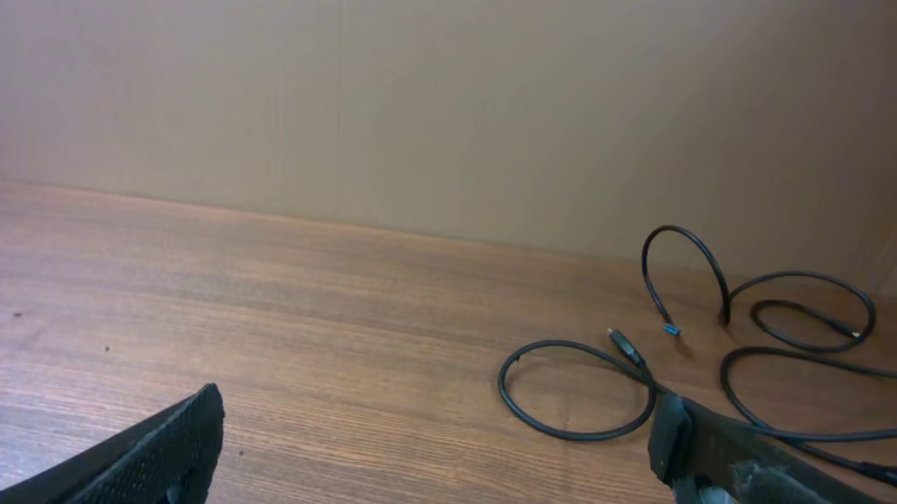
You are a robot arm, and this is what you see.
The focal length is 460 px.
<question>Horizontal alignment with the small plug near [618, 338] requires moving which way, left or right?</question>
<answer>right</answer>
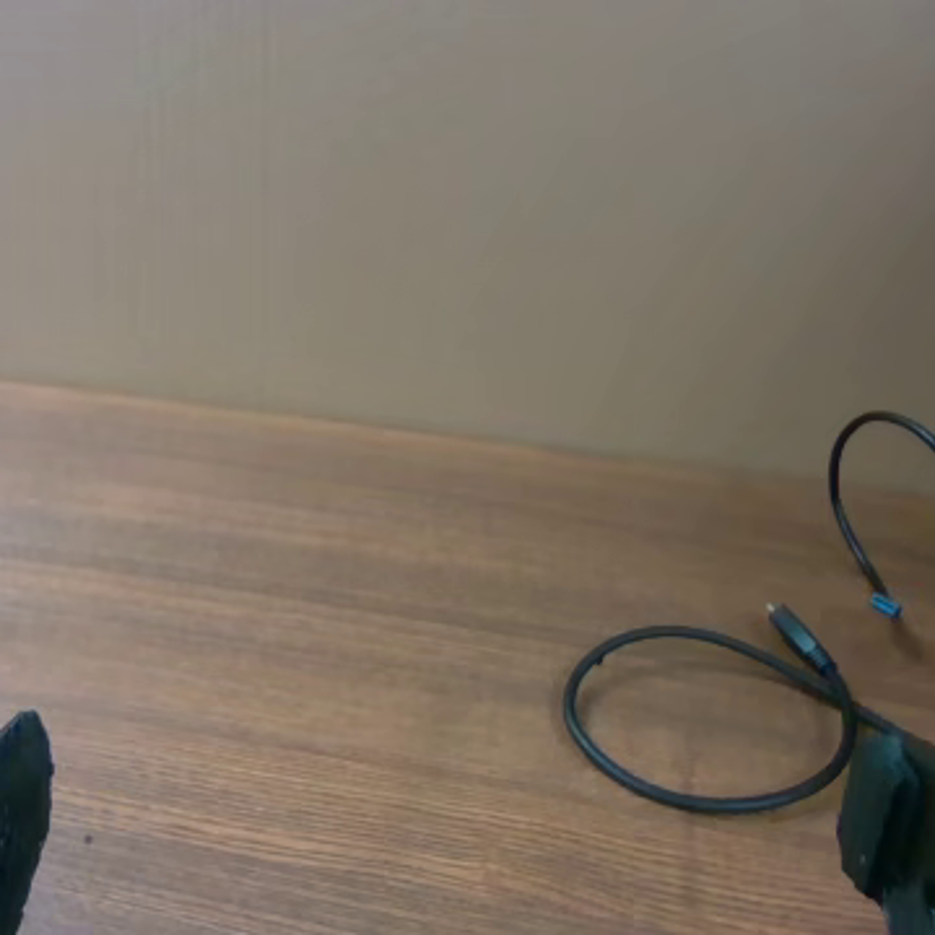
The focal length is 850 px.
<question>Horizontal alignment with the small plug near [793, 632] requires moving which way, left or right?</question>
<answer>right</answer>
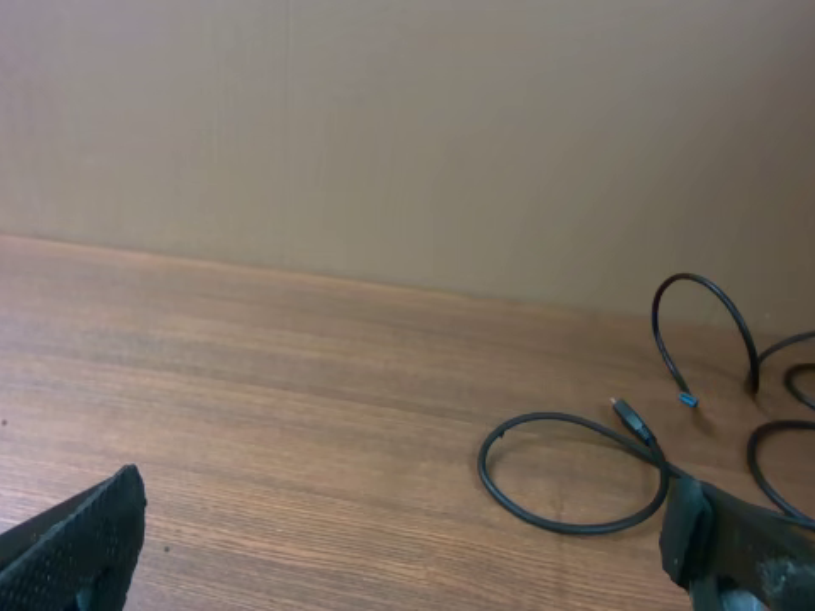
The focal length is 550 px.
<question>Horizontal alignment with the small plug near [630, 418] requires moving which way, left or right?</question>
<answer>right</answer>
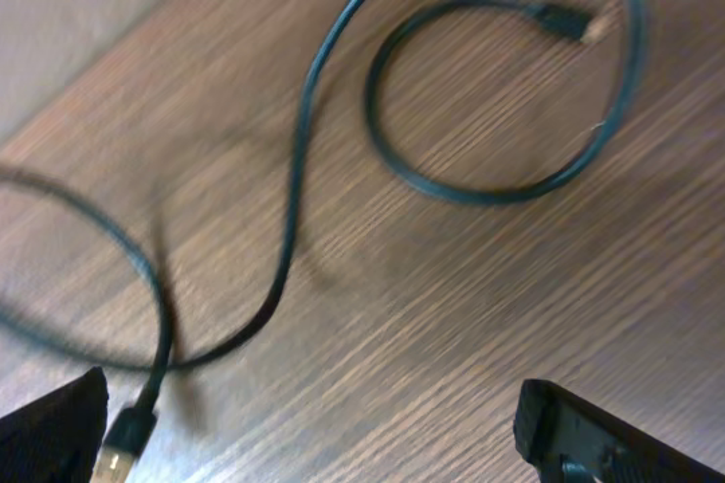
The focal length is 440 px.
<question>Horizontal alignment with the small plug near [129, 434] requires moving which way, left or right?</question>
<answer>left</answer>
